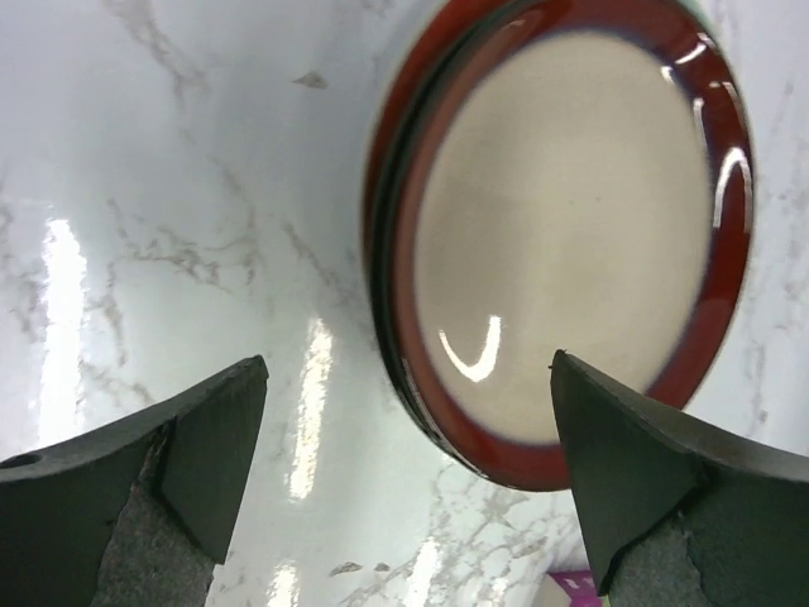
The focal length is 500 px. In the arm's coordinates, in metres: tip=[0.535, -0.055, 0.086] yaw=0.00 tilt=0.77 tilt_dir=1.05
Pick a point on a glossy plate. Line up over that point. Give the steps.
Glossy plate: pixel (468, 41)
Spot straight below the gripper: (396, 360)
Offset right in the picture ≈ 0.031 m
Offset up in the picture ≈ 0.097 m
Picture right, in the arm's axes = (cos(yaw), sin(yaw)) = (cos(0.00), sin(0.00)) = (1.000, 0.000)
Picture up, in the arm's axes = (-sin(yaw), cos(yaw)) = (0.000, 1.000)
Move = offset right × picture right + offset up × picture up = 0.031 × (1.000, 0.000) + 0.097 × (0.000, 1.000) = (0.031, 0.097) m
Goal = tip + move = (0.535, -0.055) + (0.031, 0.097) = (0.566, 0.042) m
Distance to move = √(0.031² + 0.097²) = 0.102 m
Lined up before moving (within 0.02 m)? 0.102 ≥ 0.02, so no
